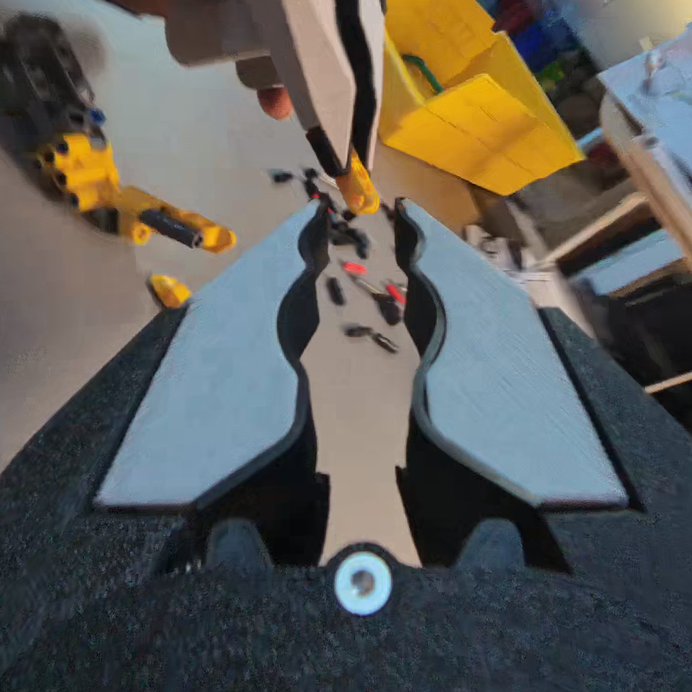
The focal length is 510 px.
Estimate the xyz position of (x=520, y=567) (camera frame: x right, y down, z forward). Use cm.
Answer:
(2.0, 2.4, 6.1)

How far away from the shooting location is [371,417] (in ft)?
0.836

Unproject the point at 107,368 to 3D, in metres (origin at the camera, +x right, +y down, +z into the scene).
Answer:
(-0.038, 0.002, 0.085)

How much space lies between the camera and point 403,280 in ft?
1.092

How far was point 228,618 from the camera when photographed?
0.181ft

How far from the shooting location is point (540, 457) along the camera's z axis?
2.80 inches

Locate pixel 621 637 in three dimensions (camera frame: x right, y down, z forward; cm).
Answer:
(2.6, 2.7, 5.3)

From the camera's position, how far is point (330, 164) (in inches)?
5.57

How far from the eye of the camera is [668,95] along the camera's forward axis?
366 mm

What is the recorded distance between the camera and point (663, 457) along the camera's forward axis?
70 millimetres

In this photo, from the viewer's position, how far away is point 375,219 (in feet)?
1.124

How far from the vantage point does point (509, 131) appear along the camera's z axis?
17.30 inches
